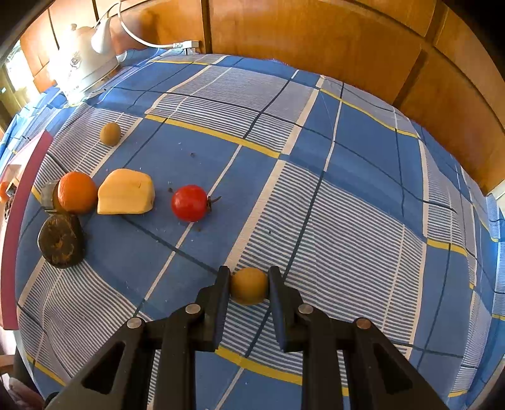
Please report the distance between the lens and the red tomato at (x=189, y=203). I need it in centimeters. ~12.5 cm
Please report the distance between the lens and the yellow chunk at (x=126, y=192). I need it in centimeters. ~12.2 cm
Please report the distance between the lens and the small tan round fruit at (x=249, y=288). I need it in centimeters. ~10.7 cm
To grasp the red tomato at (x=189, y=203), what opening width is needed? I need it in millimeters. ~27 mm
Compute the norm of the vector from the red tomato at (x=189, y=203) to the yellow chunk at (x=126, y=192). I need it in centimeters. ~5.1 cm
